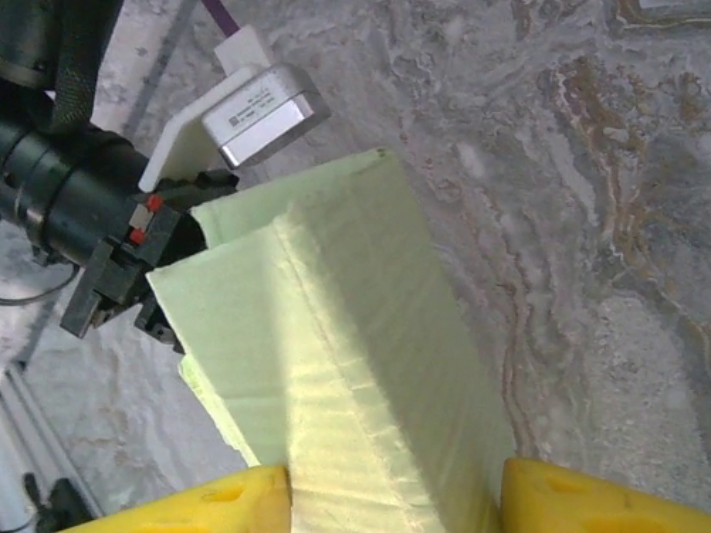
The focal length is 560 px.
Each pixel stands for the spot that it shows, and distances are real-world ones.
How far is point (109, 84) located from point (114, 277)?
1.810 feet

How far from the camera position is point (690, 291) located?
11.28 inches

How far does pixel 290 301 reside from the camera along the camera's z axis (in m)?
0.076

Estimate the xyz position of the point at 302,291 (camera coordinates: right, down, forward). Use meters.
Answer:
(-0.007, 0.003, 0.074)

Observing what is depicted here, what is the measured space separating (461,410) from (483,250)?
0.917 feet

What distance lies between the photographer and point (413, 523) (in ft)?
0.263

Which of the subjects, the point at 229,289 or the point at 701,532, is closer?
the point at 701,532

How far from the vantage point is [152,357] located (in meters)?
0.557

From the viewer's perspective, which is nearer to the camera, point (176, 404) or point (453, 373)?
point (453, 373)

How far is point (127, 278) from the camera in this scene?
210mm

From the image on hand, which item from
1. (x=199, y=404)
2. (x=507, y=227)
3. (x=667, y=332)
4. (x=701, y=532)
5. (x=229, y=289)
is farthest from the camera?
(x=199, y=404)

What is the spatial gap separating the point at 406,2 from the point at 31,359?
1.990ft

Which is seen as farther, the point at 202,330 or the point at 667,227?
the point at 667,227

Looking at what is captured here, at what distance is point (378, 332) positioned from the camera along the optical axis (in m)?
0.080

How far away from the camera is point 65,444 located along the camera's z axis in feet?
2.028

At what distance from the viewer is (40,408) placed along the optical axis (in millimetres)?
667

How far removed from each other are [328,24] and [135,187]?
0.337 meters

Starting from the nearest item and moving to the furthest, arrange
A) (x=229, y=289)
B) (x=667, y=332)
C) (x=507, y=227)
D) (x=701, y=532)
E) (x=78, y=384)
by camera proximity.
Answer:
(x=701, y=532), (x=229, y=289), (x=667, y=332), (x=507, y=227), (x=78, y=384)

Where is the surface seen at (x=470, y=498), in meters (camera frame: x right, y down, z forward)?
(0.019, 0.038, 0.089)

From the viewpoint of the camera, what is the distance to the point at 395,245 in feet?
0.307

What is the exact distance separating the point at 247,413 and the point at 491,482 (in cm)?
4.6

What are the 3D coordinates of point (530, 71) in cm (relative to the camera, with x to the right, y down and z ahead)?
(12.0, -13.4, 37.4)

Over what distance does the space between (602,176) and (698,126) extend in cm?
5.7
